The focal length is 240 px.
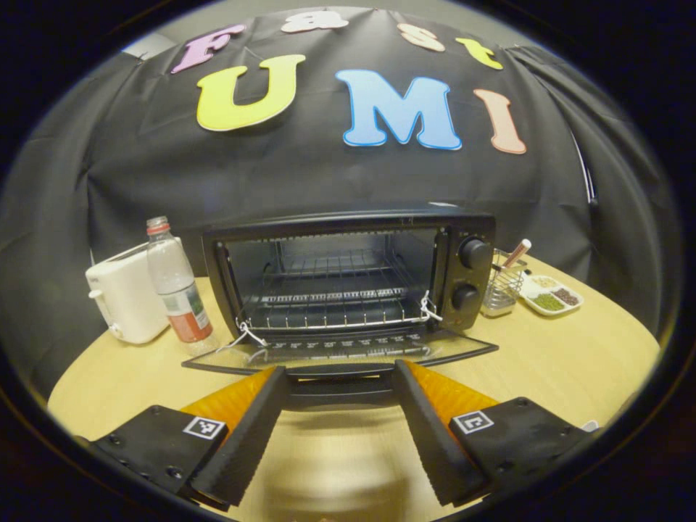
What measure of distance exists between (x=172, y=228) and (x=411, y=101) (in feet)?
2.685

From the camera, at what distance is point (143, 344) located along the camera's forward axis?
0.280m

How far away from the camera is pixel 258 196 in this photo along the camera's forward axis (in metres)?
0.554

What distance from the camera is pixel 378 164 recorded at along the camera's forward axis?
1.840 feet

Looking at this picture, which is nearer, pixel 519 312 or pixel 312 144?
pixel 519 312

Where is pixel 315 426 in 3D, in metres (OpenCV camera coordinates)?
(-0.029, 0.188, 0.174)

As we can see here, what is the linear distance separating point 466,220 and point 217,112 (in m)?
0.680

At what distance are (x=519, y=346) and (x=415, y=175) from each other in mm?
527

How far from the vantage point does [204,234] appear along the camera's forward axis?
0.228 metres

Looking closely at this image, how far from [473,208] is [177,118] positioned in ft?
3.135

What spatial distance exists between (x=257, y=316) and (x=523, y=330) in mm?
428

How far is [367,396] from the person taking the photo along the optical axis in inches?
5.12

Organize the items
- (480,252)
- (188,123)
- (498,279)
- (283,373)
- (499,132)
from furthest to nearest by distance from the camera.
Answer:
(499,132), (188,123), (498,279), (480,252), (283,373)

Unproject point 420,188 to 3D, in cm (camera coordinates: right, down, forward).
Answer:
(20.1, -22.6, 59.1)

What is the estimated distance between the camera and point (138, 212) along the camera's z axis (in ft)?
1.586

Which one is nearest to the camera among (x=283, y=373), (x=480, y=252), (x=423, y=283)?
(x=283, y=373)

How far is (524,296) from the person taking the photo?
13.84 inches

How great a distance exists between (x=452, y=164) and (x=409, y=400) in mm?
680

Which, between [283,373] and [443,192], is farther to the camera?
[443,192]

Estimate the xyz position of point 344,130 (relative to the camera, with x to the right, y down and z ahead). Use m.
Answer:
(-0.002, -0.388, 0.520)

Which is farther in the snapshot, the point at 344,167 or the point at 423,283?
the point at 344,167

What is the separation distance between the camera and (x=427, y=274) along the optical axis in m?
0.287

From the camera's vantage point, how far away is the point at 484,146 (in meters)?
0.560
